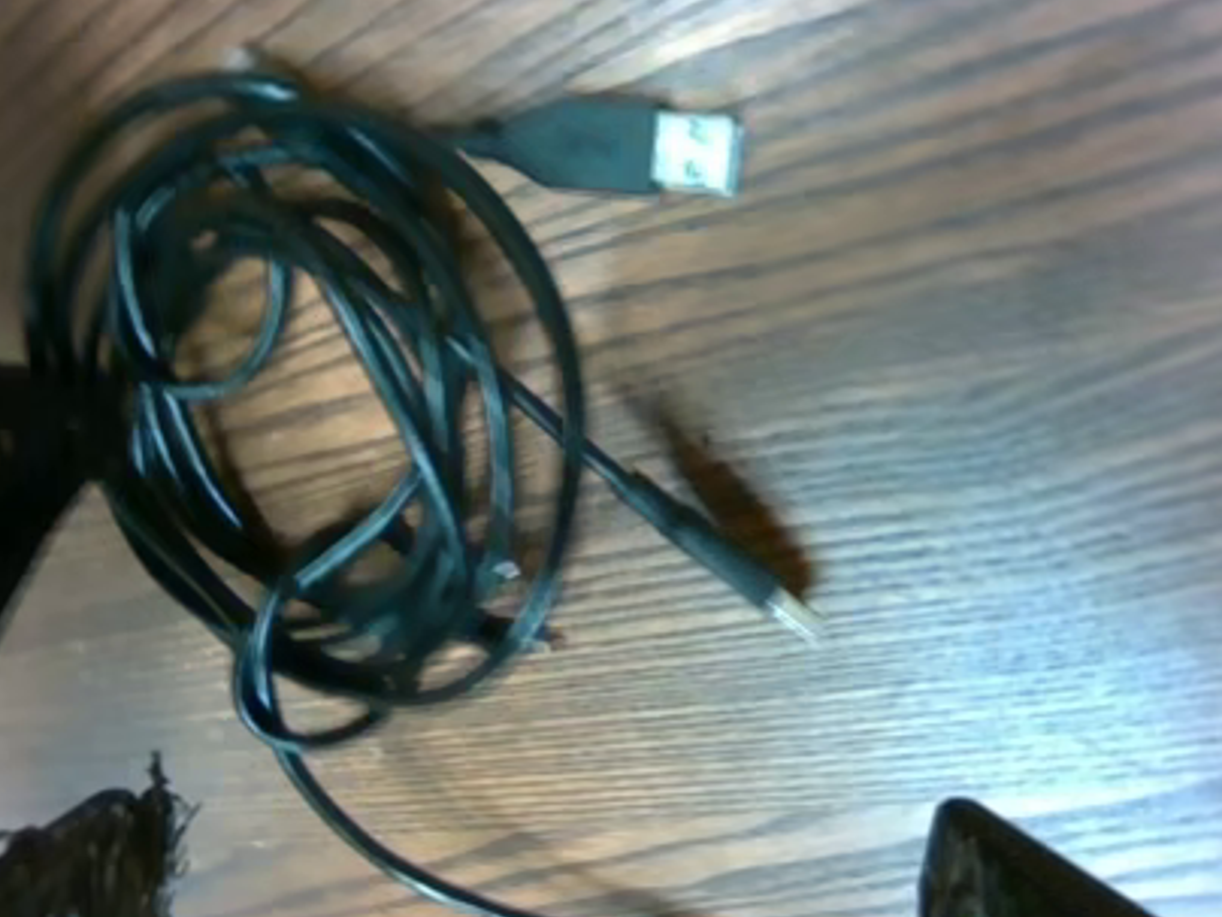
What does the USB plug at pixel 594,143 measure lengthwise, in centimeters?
~5.2 cm.

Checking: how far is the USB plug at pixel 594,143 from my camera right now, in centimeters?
~17.3 cm.

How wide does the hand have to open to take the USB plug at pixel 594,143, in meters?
~0.015 m.

